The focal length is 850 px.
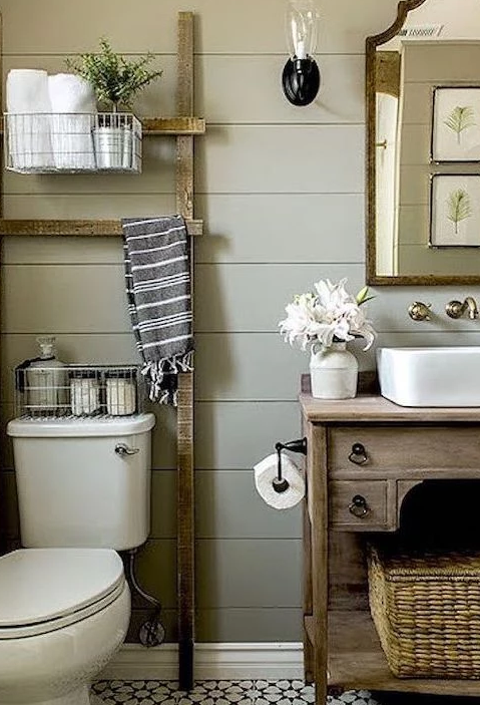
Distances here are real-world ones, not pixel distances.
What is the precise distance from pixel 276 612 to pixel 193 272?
1056mm

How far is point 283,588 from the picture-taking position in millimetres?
2555

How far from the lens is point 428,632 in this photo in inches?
80.3

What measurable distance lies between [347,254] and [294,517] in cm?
81

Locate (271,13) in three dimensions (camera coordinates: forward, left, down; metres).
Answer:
(2.51, -0.09, -0.99)

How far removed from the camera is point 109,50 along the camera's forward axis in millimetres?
2477

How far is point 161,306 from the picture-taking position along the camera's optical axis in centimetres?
243

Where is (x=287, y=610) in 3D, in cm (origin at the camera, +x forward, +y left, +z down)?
(256, -14, 78)

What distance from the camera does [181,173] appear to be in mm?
2484

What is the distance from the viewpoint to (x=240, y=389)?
2537 millimetres

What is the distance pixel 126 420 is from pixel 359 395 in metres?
0.65

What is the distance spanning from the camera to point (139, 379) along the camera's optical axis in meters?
2.52

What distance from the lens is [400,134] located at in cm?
246

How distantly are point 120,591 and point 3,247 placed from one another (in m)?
1.12

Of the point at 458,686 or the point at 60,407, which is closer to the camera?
the point at 458,686

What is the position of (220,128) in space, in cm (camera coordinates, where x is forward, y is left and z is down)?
(252, 6, -66)

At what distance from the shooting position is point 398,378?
2.08 m

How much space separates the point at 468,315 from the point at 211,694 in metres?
1.33

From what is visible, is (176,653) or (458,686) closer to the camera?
(458,686)

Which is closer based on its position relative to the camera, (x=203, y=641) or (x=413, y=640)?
(x=413, y=640)

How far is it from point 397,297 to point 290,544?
2.65ft
